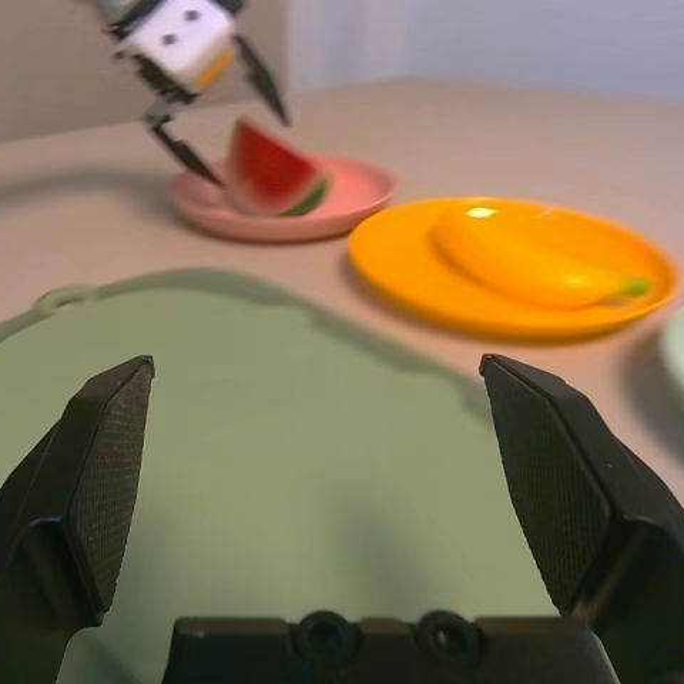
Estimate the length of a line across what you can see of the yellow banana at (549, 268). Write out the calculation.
Actual size ≈ 12.2 cm
Edge pixels: (449, 213), (610, 302)
Size in pixels = √((610 − 449)² + (302 − 213)²) = 184 px
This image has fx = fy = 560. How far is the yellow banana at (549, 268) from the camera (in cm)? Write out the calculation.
Depth = focal length × actual size / size in pixels = 560 × 12.2 / 184 = 37.1 cm
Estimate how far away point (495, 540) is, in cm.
19.4
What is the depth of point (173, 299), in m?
0.36
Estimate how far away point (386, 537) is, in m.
0.20
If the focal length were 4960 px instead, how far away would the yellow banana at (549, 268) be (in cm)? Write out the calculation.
Depth = focal length × actual size / size in pixels = 4960 × 12.2 / 184 = 328.9 cm
